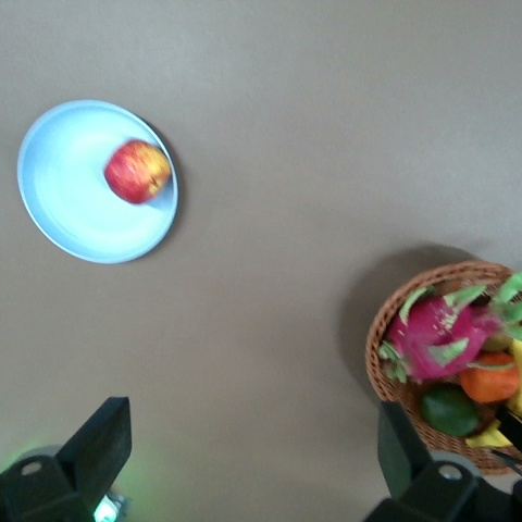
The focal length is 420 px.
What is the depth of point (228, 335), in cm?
60.5
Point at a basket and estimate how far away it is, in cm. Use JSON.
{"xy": [375, 344], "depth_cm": 51.7}
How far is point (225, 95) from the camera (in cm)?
51.3
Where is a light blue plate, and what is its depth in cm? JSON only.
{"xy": [66, 212], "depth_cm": 55.0}
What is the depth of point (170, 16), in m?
0.490
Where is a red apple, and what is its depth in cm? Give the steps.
Position in the image: (138, 171)
Endpoints: (118, 197), (156, 146)
Span in pixels = sqrt((156 - 118)^2 + (197 - 146)^2) = 64 px
Physical span: about 7.3 cm
Distance = focal length * physical span / span in pixels = 420 * 7.3 / 64 = 47.9 cm
